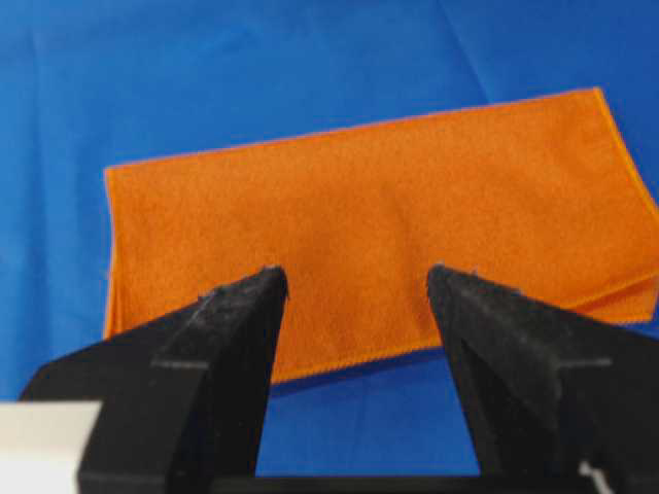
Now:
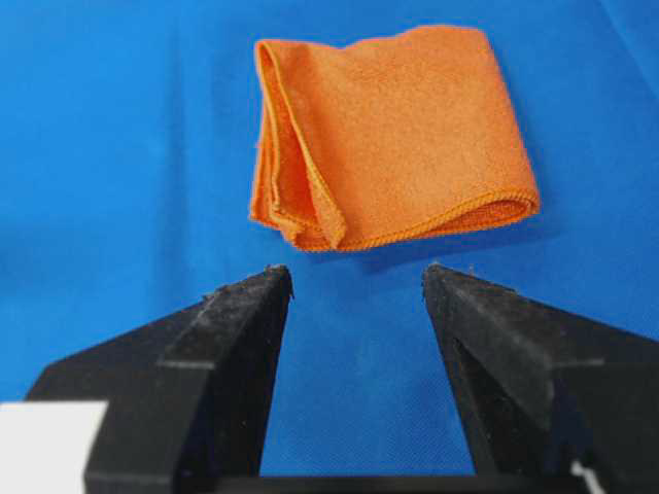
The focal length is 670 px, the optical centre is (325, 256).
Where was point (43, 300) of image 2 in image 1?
out of view
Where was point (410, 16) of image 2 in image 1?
[285, 100]
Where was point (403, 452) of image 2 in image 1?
out of view
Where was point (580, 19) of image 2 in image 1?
[454, 103]
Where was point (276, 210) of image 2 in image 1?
hidden
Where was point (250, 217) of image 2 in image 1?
hidden
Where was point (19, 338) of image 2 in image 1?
out of view
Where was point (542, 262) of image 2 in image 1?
[420, 385]
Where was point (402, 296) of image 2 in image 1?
[280, 431]
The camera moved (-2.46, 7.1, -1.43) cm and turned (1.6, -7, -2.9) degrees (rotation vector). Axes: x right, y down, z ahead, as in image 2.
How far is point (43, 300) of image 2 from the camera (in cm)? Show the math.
In image 1: out of view, so can't triangulate
Depth ≈ 35.2 cm
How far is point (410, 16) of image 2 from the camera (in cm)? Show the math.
In image 1: (285, 100)
Lens distortion: small
Without the rotation = (285, 100) rotated by (-1.6, 7, 2.9) degrees = (374, 120)
Disparity in y = 120 − 16 = 104 px
Pixels from centre = 120 − 256 = -136 px
Depth = (focal length × move down − pixels from centre × move ahead) ÷ disparity = (670 × 7.1 − (-136) × (-1.43)) ÷ 104 = (4757 − 194.48) ÷ 104 = 4562.52 ÷ 104 = 43.9 cm
